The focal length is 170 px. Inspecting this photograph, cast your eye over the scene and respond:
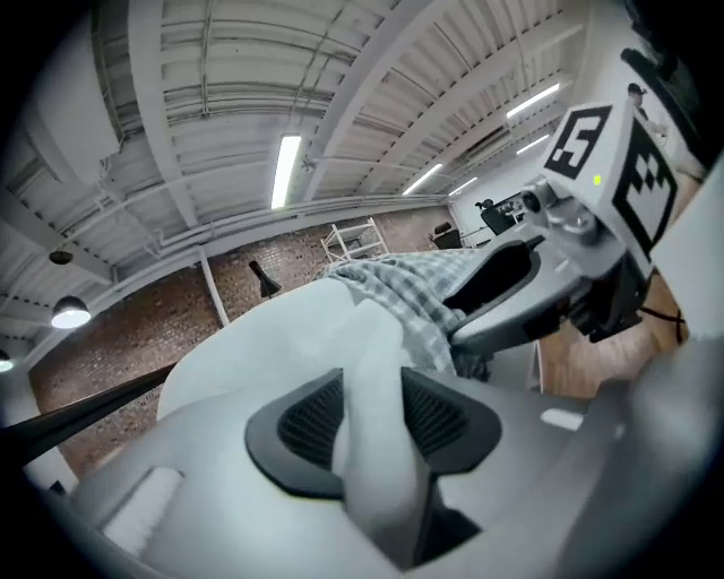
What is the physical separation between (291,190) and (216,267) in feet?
6.068

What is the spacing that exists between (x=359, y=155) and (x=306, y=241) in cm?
189.6

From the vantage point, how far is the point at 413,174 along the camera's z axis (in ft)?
13.218

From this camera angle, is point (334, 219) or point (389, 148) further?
point (334, 219)

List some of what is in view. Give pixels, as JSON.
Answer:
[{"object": "pillow", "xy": [273, 339]}]

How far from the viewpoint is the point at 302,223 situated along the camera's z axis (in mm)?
3189

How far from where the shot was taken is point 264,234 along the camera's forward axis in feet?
8.995

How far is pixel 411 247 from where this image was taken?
15.415 feet

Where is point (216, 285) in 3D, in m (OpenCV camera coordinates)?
(-2.381, 0.010, 2.201)

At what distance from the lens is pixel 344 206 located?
3646 millimetres

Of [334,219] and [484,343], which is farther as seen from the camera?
[334,219]

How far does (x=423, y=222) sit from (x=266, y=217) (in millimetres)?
4617

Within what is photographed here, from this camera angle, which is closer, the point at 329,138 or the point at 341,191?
the point at 329,138

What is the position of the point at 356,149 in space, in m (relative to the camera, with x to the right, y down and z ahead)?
(-0.176, -2.313, 2.480)

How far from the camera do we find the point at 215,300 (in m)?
2.062

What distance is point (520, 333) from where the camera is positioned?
82 millimetres

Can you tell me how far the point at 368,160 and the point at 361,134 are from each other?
2.422 ft

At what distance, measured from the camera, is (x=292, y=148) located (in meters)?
1.337
